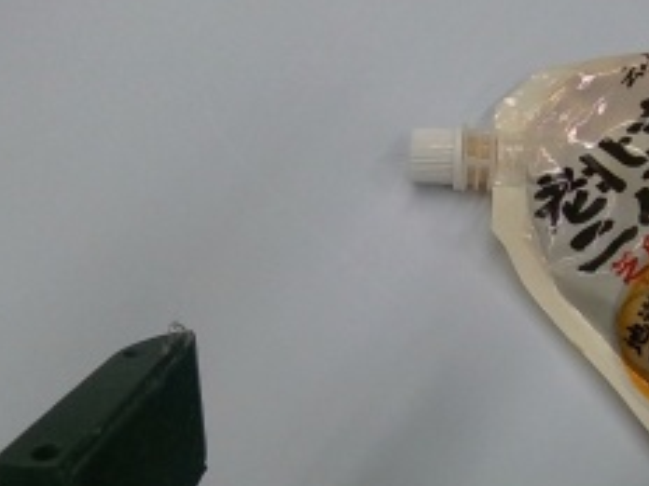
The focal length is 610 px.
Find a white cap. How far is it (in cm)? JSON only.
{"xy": [434, 143], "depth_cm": 19.1}
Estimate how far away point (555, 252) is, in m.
0.18
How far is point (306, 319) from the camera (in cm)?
19.0
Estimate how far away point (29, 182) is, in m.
0.22
